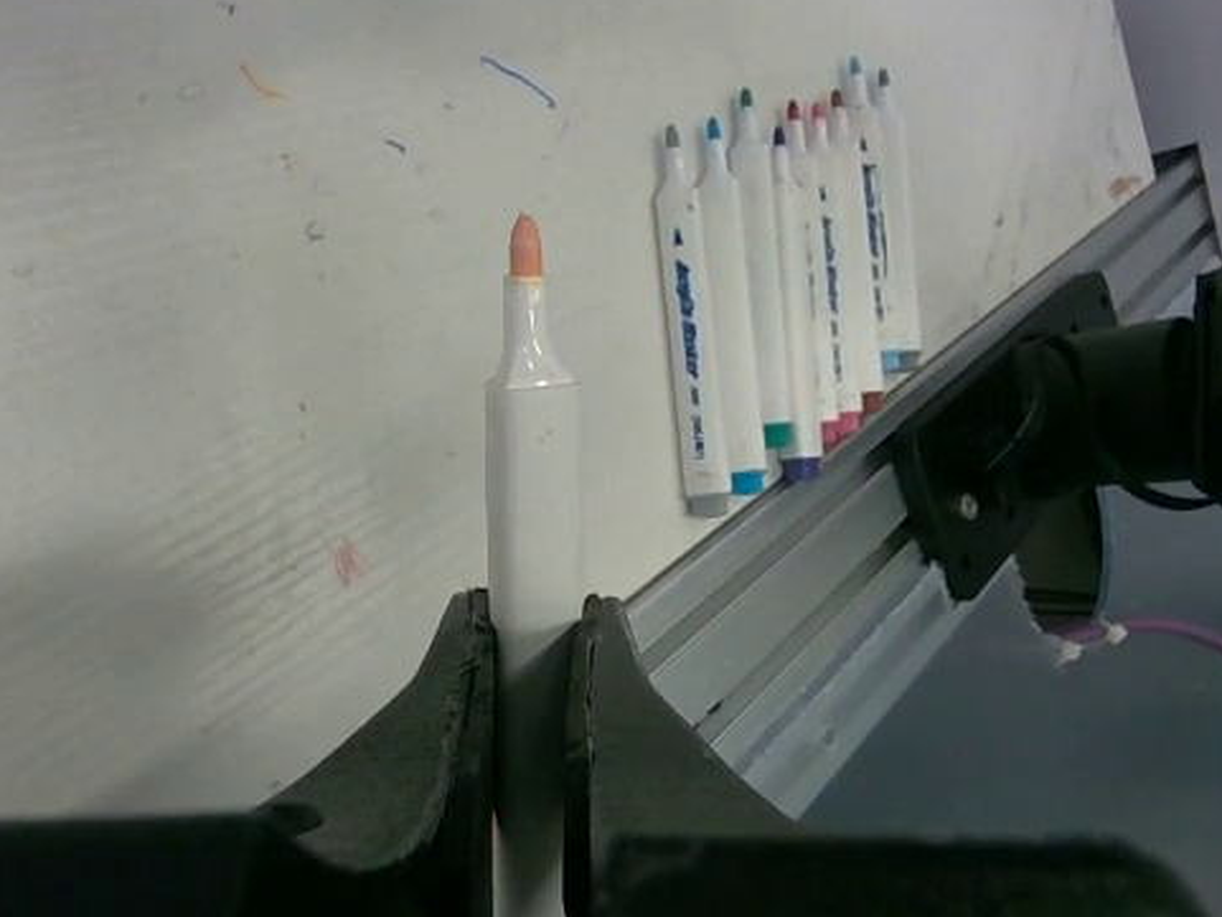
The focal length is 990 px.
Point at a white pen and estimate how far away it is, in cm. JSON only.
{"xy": [694, 377], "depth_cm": 28.3}
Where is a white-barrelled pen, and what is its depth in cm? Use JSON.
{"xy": [532, 400], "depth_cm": 12.4}
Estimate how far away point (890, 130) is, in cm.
35.7
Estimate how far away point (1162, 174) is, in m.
0.576
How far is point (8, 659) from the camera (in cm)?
16.9
